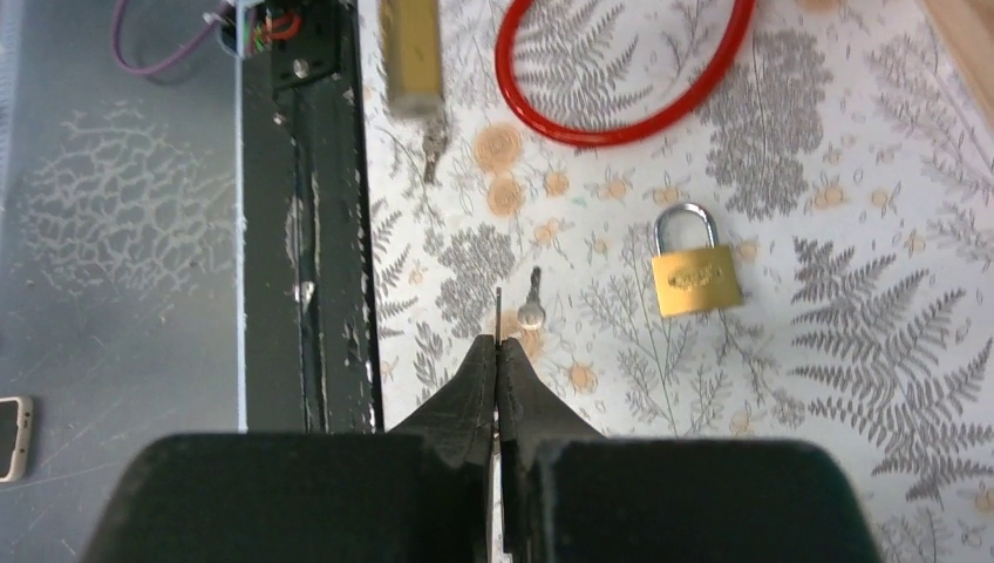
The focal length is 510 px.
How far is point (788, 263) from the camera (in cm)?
31.2
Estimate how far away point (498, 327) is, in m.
0.361
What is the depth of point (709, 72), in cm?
33.7
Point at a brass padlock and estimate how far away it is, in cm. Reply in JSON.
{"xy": [692, 272], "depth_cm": 31.2}
